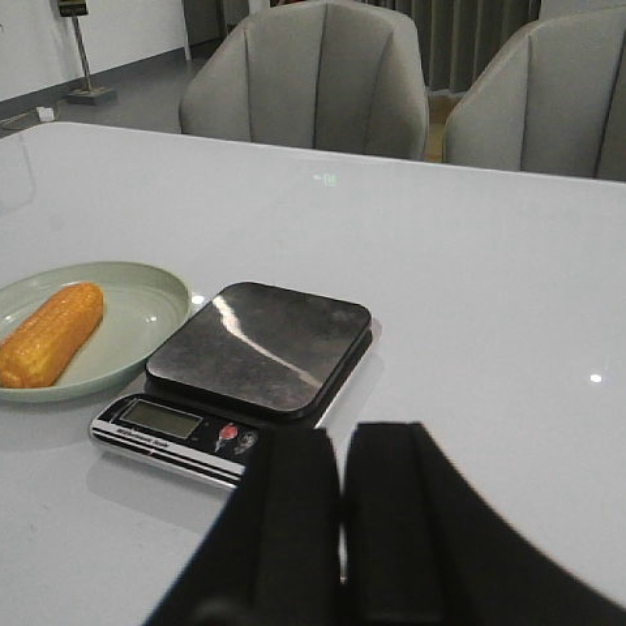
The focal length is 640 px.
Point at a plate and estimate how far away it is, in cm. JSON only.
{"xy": [145, 299], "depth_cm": 59.9}
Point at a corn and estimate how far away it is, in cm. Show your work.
Pixel: (30, 359)
Endpoints: (30, 315), (70, 360)
Size in pixels = √((70 − 30)² + (360 − 315)²) = 60 px
Real size ≈ 4.8 cm
Depth = focal length × real size / size in pixels = 640 × 4.8 / 60 = 51.2 cm
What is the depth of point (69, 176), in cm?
92.2
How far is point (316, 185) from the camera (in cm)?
86.4
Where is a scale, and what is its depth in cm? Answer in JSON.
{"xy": [265, 357], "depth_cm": 46.6}
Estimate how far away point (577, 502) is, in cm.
39.5
